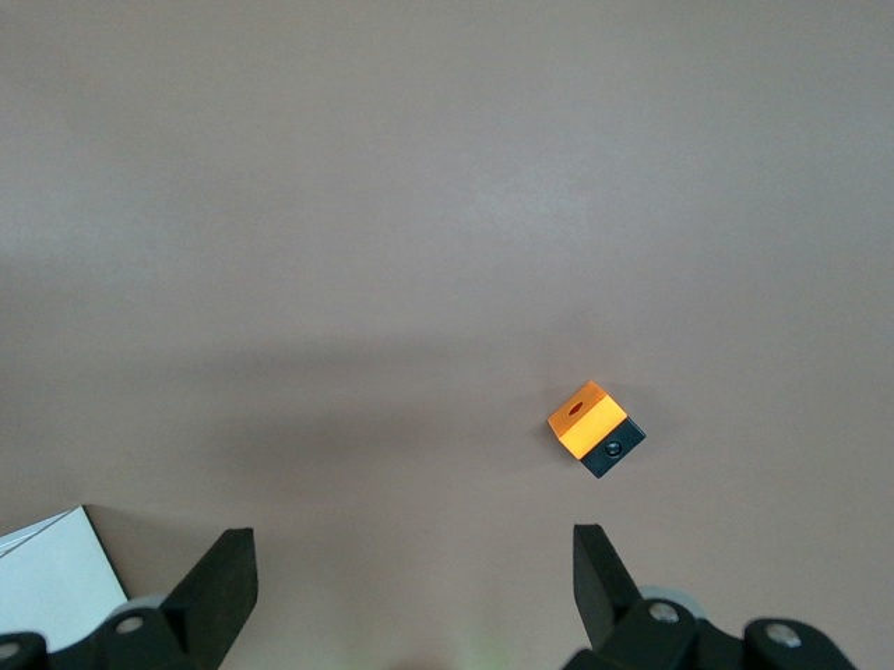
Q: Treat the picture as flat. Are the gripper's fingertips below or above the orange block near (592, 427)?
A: below
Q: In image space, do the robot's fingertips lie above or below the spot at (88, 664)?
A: above
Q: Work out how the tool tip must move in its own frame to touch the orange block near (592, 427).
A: 16.5 cm to the right / 8.3 cm down / 39.8 cm forward
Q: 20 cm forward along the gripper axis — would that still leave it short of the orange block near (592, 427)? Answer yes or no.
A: yes
